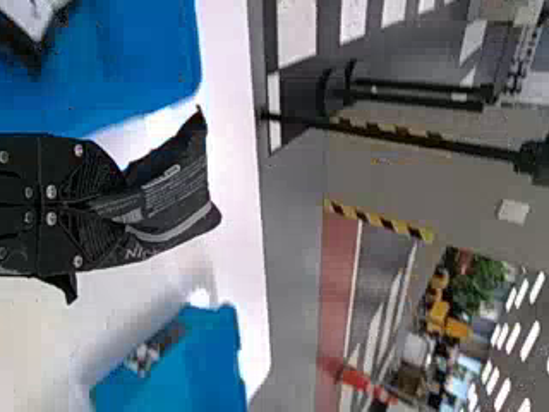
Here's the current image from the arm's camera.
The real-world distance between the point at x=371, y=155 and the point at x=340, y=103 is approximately 0.44 meters.
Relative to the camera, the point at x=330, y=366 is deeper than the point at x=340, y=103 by 1.91 meters.
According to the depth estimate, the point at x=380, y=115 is 2.56 meters from the camera.
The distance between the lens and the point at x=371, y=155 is 2.50 meters.
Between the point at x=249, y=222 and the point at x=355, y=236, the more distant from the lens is the point at x=355, y=236.
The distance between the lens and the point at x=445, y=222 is 2.44 meters.
